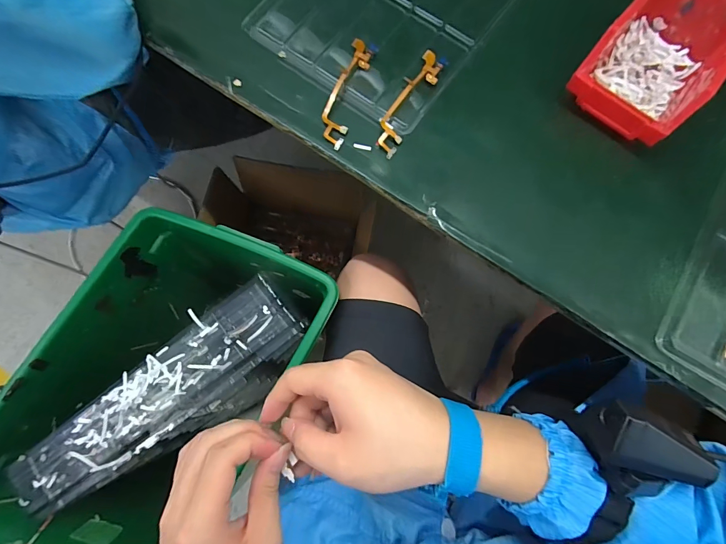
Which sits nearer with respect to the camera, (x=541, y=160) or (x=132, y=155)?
(x=541, y=160)

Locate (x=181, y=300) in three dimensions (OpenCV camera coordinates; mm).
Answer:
(-334, 52, 682)

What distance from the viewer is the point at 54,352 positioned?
1.590ft

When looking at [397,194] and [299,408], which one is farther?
[397,194]

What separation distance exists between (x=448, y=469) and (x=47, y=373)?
21.42 inches

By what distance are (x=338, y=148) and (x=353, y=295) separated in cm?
20.0

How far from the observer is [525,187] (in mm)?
383

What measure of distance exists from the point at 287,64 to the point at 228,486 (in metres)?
0.403

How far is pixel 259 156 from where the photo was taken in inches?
46.62

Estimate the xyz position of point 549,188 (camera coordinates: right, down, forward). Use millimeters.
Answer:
(193, -87, 383)

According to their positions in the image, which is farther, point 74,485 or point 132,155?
point 132,155

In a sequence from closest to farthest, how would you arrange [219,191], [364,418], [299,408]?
[364,418], [299,408], [219,191]

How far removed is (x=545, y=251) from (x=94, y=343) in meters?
0.617

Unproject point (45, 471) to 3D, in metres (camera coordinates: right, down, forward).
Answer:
(-0.408, 0.256, 0.475)

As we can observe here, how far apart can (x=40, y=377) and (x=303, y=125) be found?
471 millimetres

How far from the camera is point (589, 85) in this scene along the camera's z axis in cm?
36.5

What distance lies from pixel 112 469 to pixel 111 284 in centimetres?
24.3

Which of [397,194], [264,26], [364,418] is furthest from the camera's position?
[264,26]

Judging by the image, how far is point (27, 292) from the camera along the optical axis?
1123 millimetres

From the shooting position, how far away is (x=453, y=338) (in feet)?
3.596

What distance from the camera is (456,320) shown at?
1.106m

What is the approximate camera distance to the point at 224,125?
87.5 cm

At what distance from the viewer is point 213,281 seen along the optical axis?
734mm
